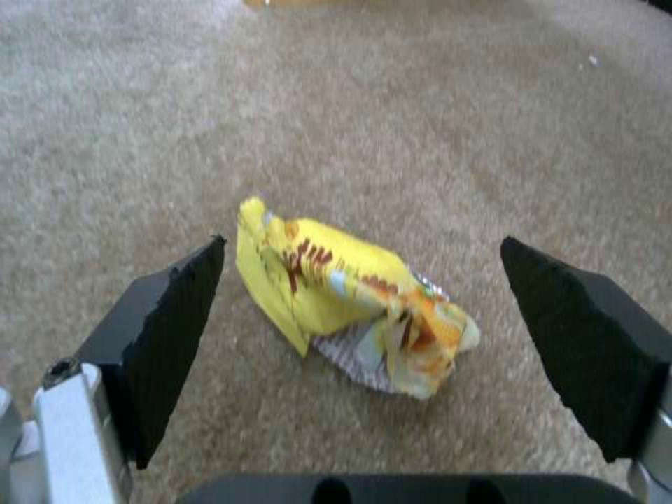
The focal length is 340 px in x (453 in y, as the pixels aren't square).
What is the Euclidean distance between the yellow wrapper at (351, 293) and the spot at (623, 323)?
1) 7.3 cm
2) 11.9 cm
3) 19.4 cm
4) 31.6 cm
1
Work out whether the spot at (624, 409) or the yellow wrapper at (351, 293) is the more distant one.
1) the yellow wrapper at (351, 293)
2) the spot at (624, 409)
1
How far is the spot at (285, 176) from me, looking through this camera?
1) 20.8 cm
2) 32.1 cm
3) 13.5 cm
1
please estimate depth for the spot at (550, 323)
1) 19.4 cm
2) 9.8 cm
2
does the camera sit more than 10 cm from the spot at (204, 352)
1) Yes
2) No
1
